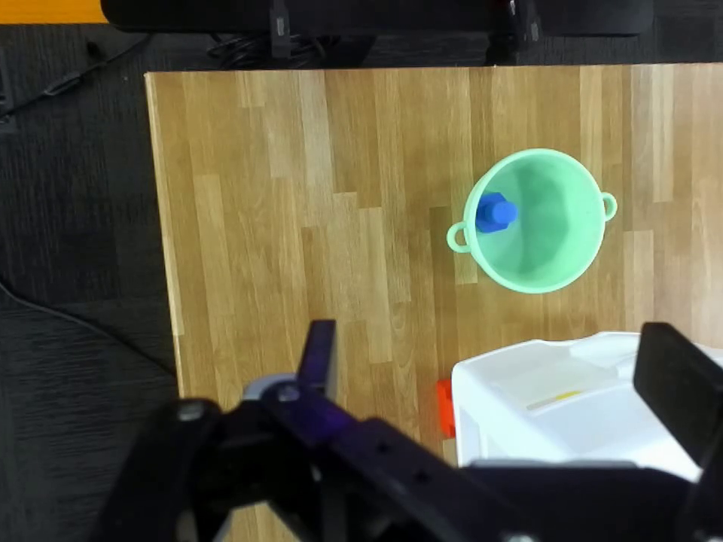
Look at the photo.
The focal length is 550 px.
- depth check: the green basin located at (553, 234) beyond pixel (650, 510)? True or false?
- true
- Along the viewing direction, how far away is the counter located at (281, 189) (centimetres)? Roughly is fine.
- The counter located at (281, 189) sits about 61 cm away.
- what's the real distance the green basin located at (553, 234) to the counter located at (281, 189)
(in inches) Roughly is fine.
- Roughly 13 in.
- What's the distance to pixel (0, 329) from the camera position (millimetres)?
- It's about 1302 mm away.
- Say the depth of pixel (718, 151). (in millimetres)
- About 677 mm.
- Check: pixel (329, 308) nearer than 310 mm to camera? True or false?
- false
